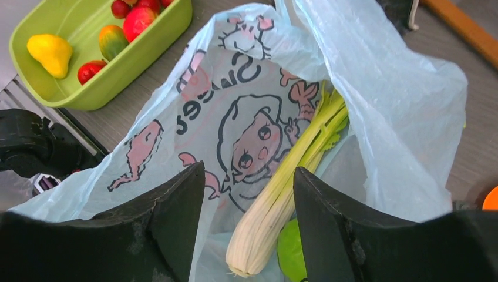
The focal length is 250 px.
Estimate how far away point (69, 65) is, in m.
0.560
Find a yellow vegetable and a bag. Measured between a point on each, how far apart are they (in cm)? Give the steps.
Yellow vegetable: at (49, 48), depth ≈ 51.5 cm
Bag: at (225, 116), depth ≈ 31.1 cm
Gap in the image plane ≈ 41.5 cm
Depth gap = 51.5 − 31.1 = 20.4 cm
Distance = √(gap in the image plane² + depth gap²) = √(41.5² + 20.4²) = 46.2 cm
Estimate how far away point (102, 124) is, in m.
0.496
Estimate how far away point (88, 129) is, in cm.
50.0
